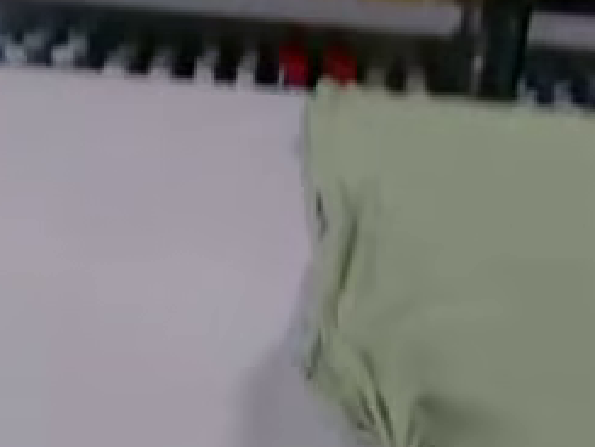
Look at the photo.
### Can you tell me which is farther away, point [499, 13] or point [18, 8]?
point [18, 8]

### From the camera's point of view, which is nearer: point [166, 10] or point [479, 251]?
point [479, 251]

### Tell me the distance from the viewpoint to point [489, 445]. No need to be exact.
0.3 metres

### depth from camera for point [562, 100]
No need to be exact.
1.4 metres

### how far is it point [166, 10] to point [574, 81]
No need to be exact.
0.8 metres

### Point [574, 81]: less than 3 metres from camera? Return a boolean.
true

